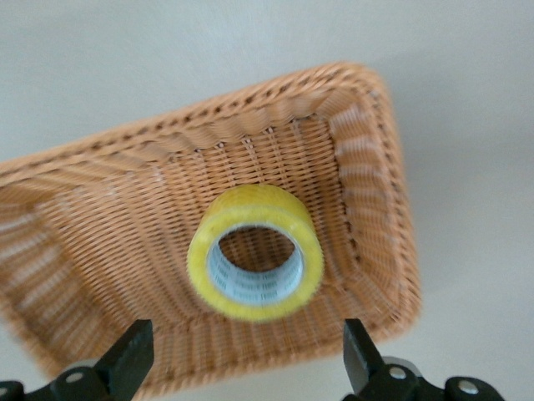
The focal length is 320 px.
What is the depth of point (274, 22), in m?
0.250
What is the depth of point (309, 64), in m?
0.264
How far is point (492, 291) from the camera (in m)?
0.356
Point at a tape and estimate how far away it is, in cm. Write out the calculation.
Position in the image: (259, 208)
Edges: (198, 226), (318, 284)
Apparent size = √((318 − 198)² + (284 − 226)²) = 133 px
Real size ≈ 10.9 cm
Distance = focal length × real size / apparent size = 320 × 10.9 / 133 = 26.2 cm
